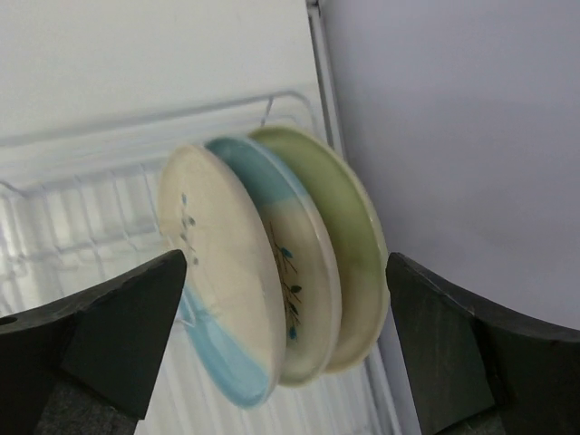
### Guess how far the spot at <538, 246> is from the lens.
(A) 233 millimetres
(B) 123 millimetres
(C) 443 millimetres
A

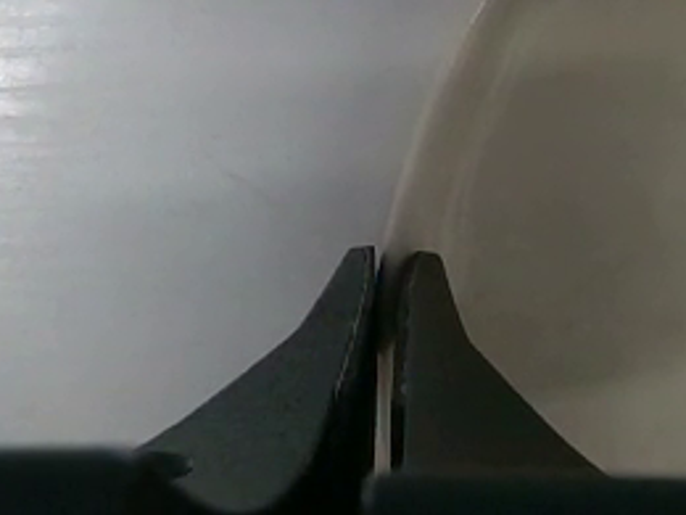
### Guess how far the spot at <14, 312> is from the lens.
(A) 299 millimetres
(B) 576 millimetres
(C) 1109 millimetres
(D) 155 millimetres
D

